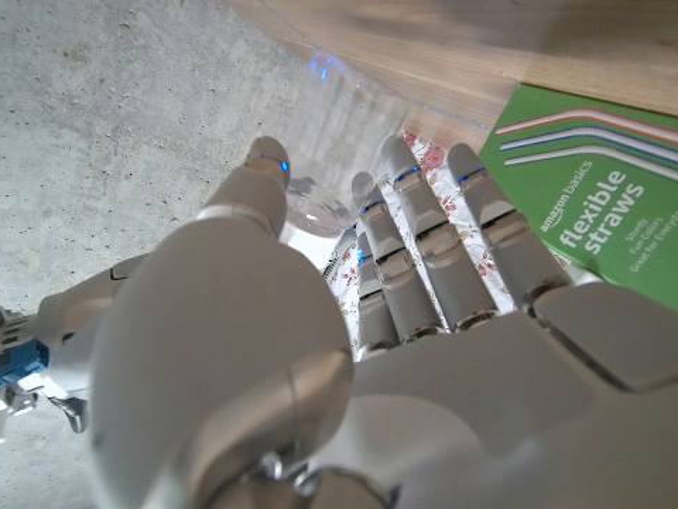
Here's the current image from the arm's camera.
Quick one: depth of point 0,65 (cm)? 49.6
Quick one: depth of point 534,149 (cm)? 18.6
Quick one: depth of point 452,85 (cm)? 28.3
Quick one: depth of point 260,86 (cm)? 67.1
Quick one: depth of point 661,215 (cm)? 13.8
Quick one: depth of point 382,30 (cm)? 26.4
